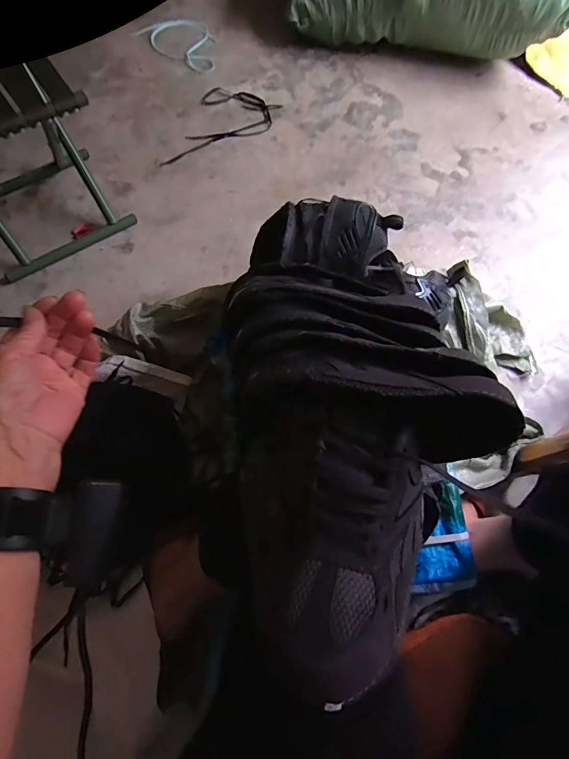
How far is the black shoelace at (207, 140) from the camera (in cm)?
107.7
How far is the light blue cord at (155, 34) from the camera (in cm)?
118.6
